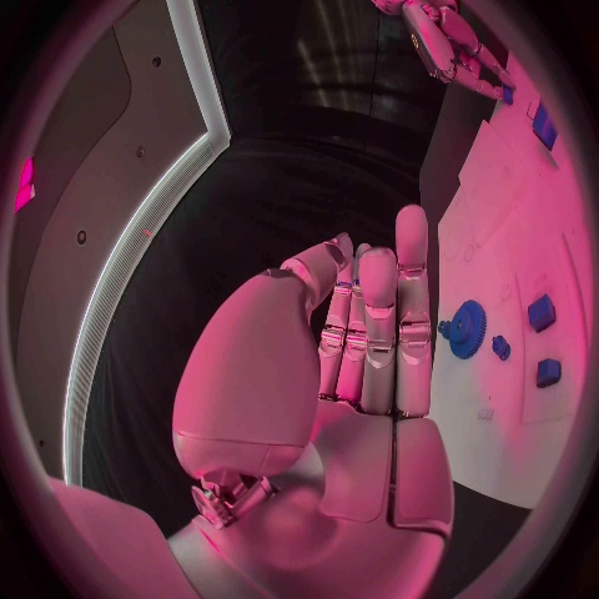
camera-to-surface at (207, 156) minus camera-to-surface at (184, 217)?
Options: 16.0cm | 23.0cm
23.0cm
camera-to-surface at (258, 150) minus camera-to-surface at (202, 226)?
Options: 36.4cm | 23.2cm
23.2cm
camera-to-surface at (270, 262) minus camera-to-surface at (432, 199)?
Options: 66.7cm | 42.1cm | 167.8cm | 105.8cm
42.1cm
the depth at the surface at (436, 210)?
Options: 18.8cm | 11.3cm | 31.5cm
31.5cm
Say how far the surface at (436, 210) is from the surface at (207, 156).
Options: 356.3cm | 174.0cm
174.0cm
